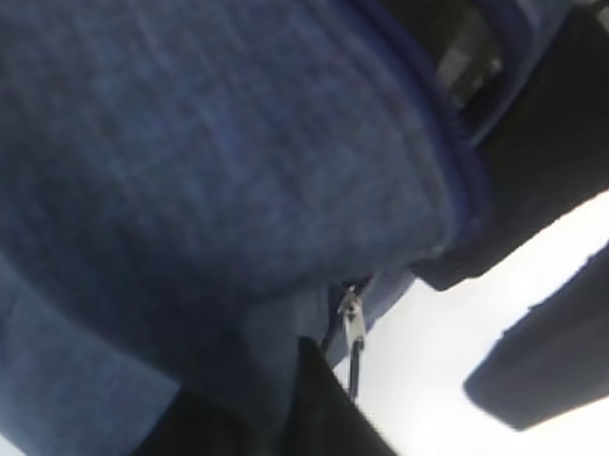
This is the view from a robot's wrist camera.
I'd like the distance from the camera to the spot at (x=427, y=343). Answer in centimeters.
Estimated at 26 cm.
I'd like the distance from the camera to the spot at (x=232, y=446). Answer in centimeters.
Estimated at 9 cm.
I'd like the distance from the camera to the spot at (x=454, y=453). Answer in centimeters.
Estimated at 24 cm.
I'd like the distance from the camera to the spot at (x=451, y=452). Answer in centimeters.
Estimated at 24 cm.
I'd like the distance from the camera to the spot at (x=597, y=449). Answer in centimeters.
Estimated at 25 cm.
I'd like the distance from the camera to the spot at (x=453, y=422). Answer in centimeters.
Estimated at 25 cm.
